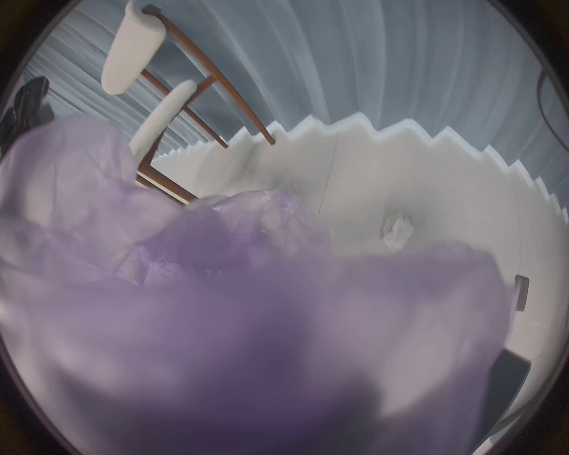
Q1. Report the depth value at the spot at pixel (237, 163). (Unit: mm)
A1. It's roughly 747 mm from the lens.

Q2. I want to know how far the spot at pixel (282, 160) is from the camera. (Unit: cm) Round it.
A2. Its depth is about 63 cm.

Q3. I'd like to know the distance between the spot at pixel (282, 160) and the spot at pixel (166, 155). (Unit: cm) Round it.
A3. Somewhere around 143 cm.

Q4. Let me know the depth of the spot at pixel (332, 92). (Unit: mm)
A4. 416 mm, roughly.

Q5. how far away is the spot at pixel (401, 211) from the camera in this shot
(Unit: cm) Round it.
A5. It's 39 cm away.

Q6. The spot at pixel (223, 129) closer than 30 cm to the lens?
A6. No.

